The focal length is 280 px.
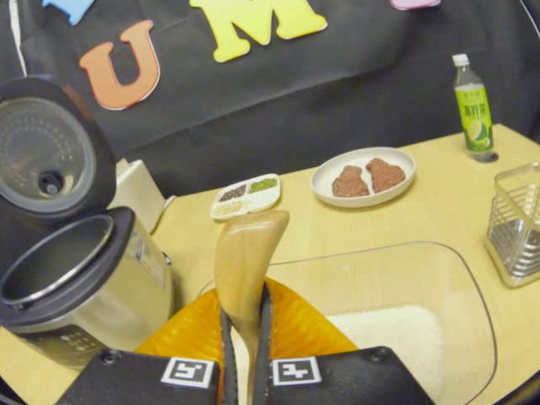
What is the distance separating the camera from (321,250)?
397 mm

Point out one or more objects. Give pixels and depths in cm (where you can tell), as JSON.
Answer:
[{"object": "small divided dish", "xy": [245, 197], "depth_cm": 62.7}, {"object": "green bottle", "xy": [473, 109]}]

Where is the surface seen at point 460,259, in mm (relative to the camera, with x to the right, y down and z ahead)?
(246, 89, 278)

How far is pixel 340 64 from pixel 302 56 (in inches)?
4.27

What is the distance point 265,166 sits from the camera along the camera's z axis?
817mm

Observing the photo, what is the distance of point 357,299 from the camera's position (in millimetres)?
292

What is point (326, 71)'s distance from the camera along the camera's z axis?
0.65 m

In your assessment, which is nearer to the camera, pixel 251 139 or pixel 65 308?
pixel 65 308

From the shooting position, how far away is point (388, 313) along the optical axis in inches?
9.80

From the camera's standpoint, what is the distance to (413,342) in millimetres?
201

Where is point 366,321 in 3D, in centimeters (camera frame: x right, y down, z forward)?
(10.5, 14.5, 25.2)

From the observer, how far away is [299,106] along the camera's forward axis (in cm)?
71.3

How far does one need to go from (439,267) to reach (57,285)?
1.390 feet

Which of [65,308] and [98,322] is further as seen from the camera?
[98,322]

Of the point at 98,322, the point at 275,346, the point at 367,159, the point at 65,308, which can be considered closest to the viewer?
the point at 275,346

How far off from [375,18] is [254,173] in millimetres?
653

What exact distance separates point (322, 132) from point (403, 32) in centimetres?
42.2

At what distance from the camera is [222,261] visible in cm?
11.3
